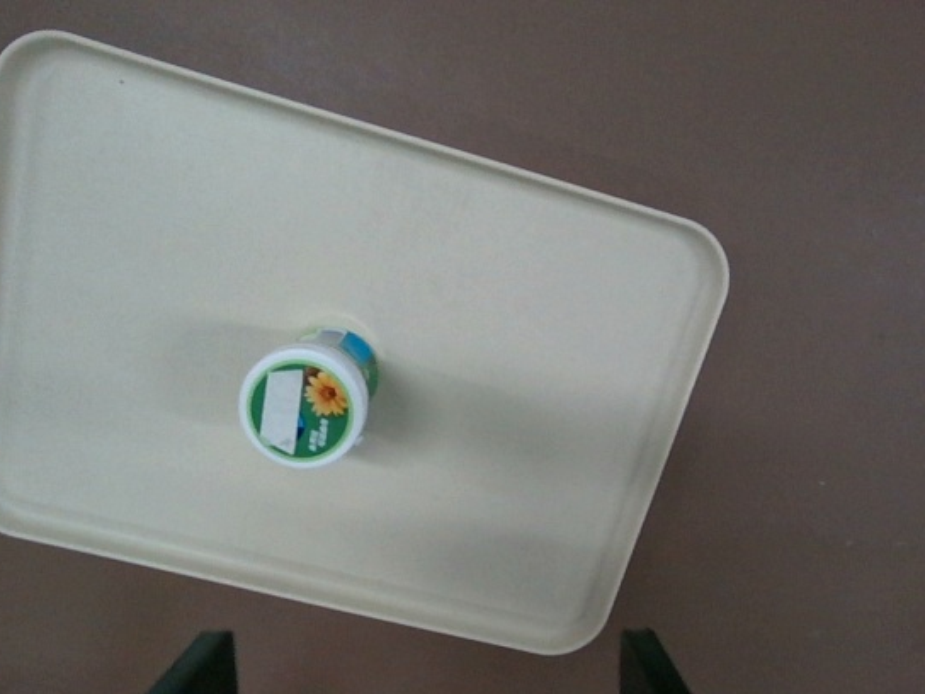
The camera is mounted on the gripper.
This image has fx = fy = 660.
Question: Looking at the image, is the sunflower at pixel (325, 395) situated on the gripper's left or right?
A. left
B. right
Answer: A

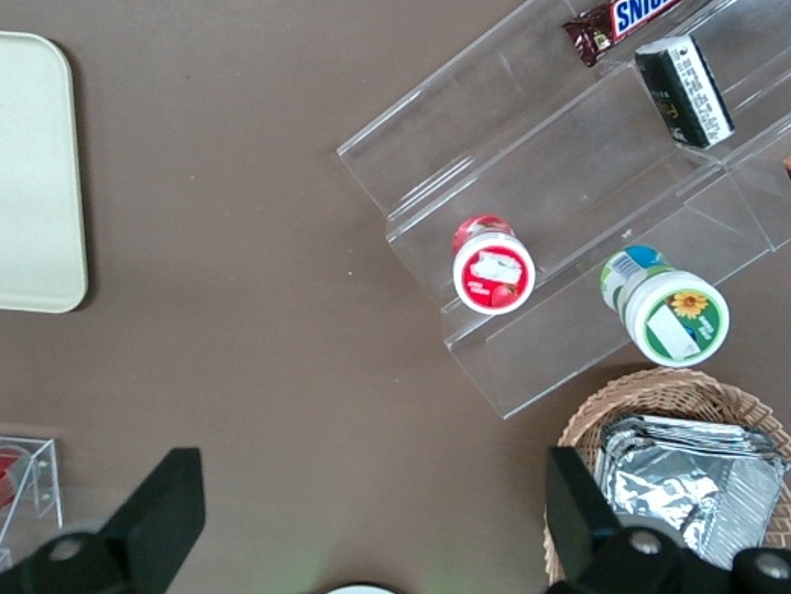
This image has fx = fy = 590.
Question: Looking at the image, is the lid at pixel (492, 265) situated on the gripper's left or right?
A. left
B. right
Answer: B

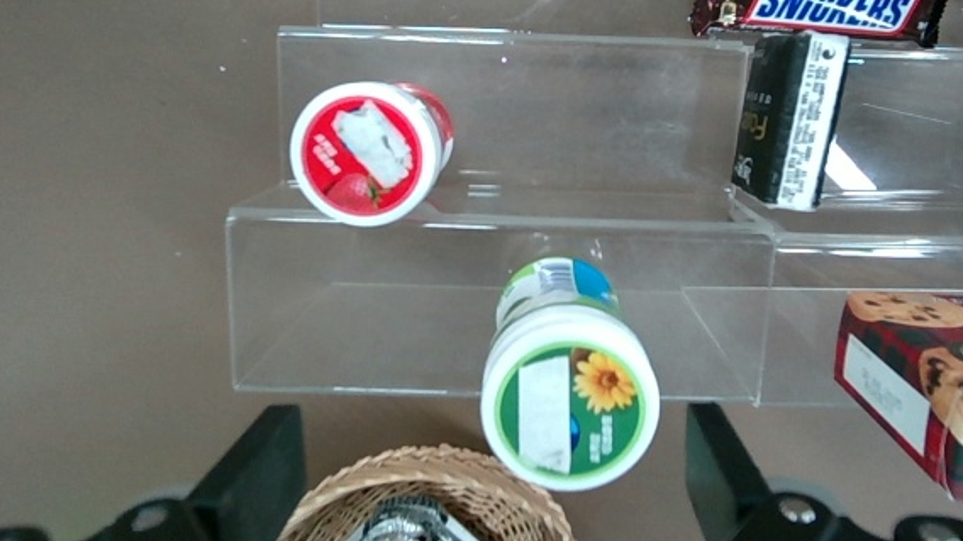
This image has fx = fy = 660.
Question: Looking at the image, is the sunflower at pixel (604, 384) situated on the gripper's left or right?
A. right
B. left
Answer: A

